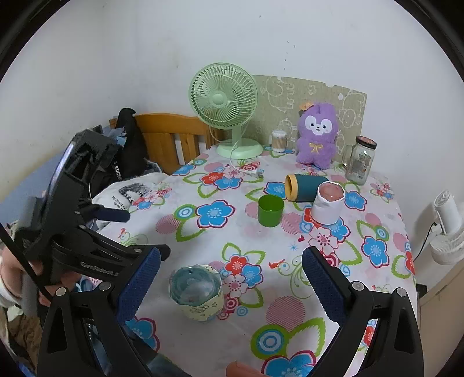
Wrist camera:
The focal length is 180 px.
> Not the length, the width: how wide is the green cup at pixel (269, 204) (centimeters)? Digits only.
4.7
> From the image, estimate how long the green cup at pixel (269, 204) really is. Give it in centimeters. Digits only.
6.7
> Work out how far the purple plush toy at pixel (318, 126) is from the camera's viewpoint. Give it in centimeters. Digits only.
49.0
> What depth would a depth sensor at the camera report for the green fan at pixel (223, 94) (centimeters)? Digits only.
44.5
